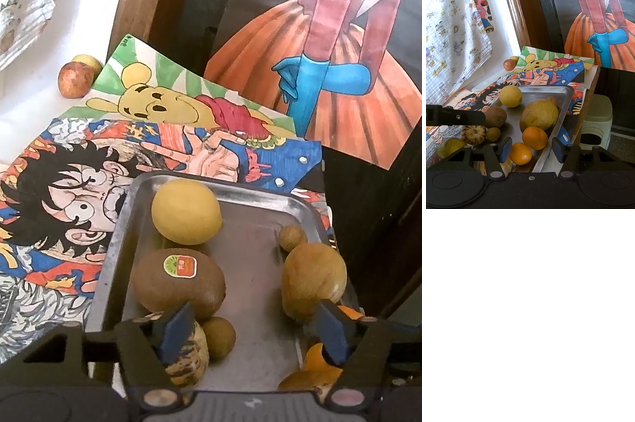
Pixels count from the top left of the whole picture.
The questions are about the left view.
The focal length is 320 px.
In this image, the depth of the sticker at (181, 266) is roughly 20.0 cm.
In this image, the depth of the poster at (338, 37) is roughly 65.4 cm.
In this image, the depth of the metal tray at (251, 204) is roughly 35.1 cm.
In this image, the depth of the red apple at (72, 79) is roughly 44.9 cm.
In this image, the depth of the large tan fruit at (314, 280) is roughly 22.1 cm.
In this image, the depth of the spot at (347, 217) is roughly 97.3 cm.
